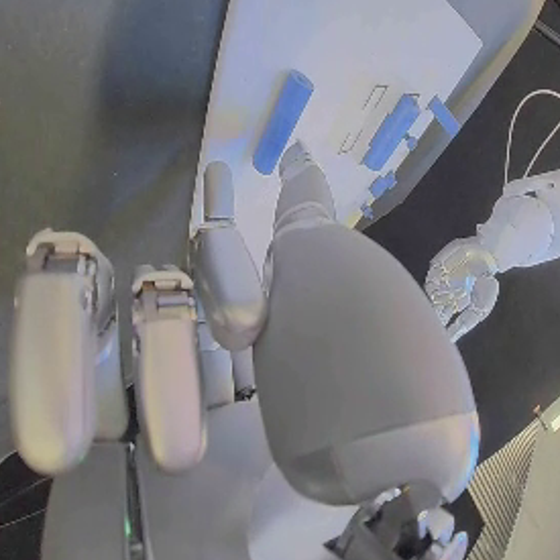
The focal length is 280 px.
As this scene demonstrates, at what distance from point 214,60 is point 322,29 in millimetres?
57

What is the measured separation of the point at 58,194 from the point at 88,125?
30 millimetres

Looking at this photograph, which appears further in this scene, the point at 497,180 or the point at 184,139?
the point at 497,180

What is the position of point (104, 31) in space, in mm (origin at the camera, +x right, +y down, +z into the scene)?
(-55, -60, 60)

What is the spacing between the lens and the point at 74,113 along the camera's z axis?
0.072m

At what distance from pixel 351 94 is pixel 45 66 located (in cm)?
17.4

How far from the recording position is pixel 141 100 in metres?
0.089

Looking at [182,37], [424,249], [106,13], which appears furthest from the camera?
[424,249]

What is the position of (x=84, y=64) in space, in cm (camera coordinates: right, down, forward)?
(-6.3, -5.3, 6.3)

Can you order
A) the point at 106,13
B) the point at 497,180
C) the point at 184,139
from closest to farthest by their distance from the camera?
the point at 106,13, the point at 184,139, the point at 497,180

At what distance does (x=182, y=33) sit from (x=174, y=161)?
5.6cm

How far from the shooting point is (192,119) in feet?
0.370

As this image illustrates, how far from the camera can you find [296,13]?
9.5 centimetres

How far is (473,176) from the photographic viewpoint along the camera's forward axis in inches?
25.79

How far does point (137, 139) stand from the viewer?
10.0cm

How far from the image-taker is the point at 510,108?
20.36 inches

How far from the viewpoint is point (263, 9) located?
8.6cm

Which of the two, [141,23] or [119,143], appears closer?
[141,23]

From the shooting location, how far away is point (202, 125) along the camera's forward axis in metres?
0.120

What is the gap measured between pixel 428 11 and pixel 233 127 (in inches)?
6.47

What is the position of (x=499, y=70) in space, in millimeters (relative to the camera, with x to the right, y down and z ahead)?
(548, -392, 460)

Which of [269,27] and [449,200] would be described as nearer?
[269,27]

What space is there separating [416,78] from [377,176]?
0.142 m
